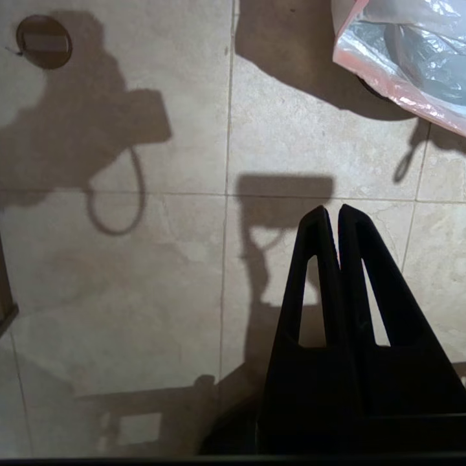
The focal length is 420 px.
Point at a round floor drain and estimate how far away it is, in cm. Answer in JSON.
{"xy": [44, 43], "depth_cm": 50.4}
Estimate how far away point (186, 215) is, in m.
0.614
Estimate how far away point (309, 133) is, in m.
0.610
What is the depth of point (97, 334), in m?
0.651
